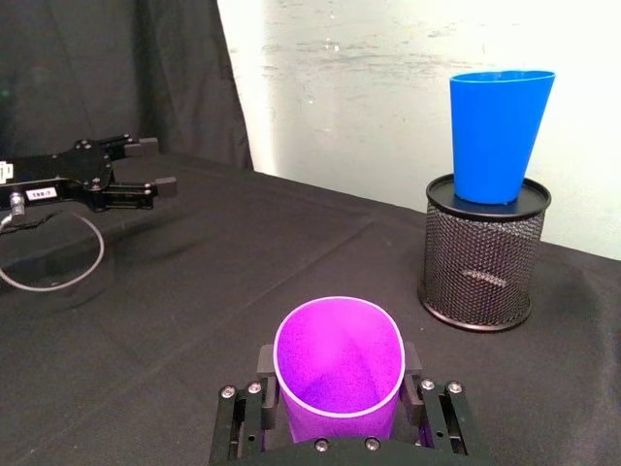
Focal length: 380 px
camera distance: the spot at pixel column 525, row 239 less than the spot at pixel column 206, row 185? True or false?
true
camera distance: the spot at pixel column 20, row 366 less than the spot at pixel column 300, row 364? True or false?
false
camera distance: the spot at pixel column 295, row 306 less than the spot at pixel column 399, row 90? True or false?
true
What's the depth to the spot at pixel column 111, row 277? (Unit: millimetres)
399 millimeters
Measure the straight-line distance from the spot at pixel column 525, row 239 to the spot at pixel column 300, row 364. (Unit: millimetres)
172 millimeters
I want to know how far the spot at pixel column 20, row 366 is from the spot at pixel column 295, row 306. (Unit: millimetres)
217 millimeters
Not the pixel distance, the real one: how far is the spot at pixel column 399, row 90 from the spot at pixel column 206, row 185? (Unit: millimetres)
421 millimeters
